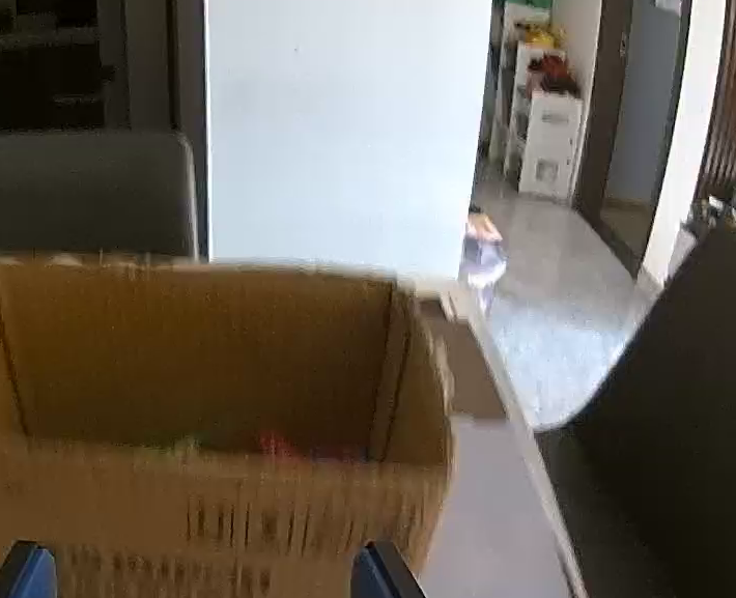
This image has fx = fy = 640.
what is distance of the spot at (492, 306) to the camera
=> 2325 mm
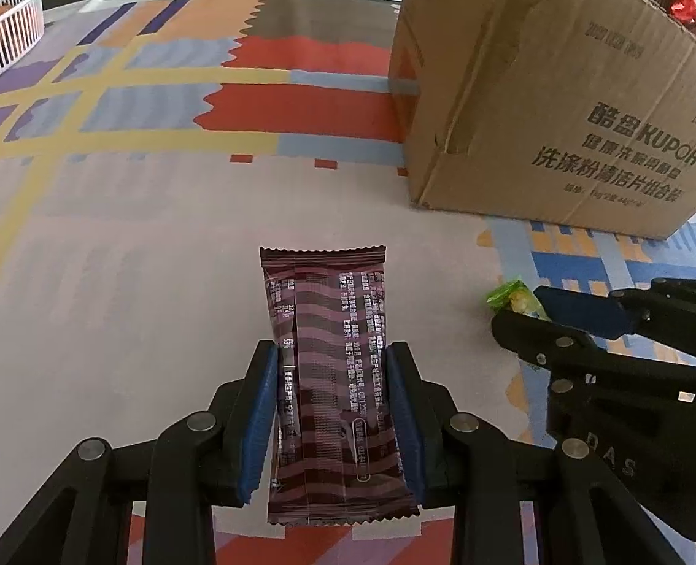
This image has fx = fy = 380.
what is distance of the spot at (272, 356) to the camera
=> 106 mm
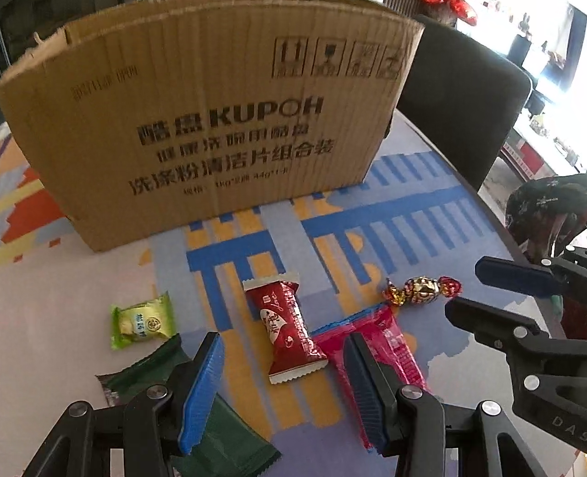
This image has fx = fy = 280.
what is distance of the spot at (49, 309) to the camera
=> 148 mm
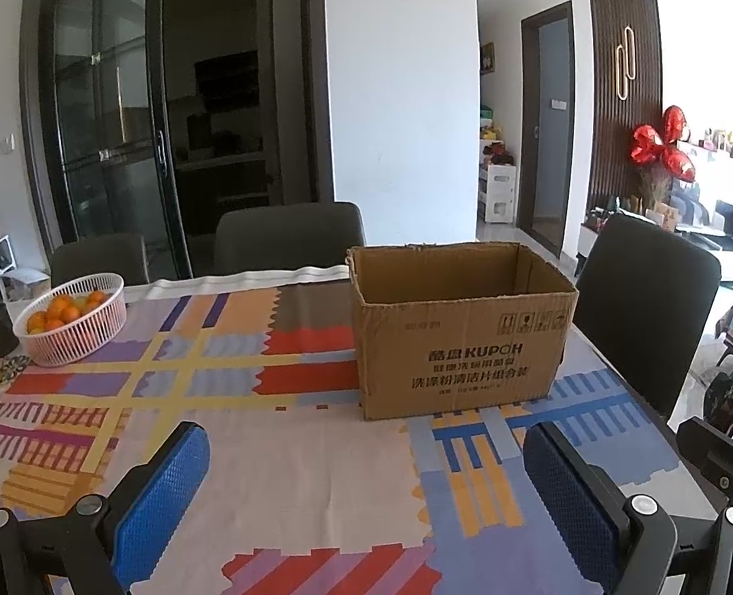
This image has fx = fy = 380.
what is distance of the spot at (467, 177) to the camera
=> 1507 mm
